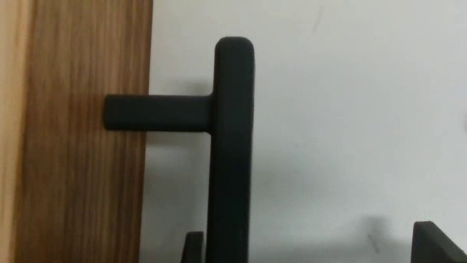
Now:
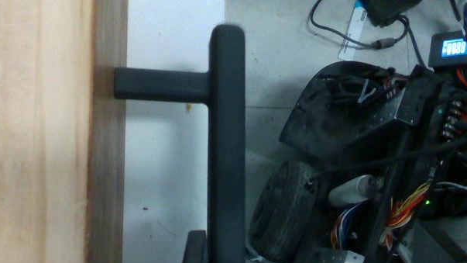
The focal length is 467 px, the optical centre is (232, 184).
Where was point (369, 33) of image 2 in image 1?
out of view
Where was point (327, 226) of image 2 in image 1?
out of view
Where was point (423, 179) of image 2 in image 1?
out of view
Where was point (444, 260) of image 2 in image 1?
moved
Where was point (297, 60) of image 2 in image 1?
out of view
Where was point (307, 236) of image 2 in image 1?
out of view
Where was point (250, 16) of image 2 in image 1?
out of view
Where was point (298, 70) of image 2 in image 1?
out of view
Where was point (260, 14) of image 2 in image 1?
out of view
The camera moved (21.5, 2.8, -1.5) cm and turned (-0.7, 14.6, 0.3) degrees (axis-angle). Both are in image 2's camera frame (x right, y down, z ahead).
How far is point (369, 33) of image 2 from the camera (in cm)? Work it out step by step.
In image 1: out of view, so can't triangulate
Depth ≈ 88.6 cm
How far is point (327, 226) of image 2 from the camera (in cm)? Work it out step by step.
In image 1: out of view, so can't triangulate
Depth ≈ 68.4 cm
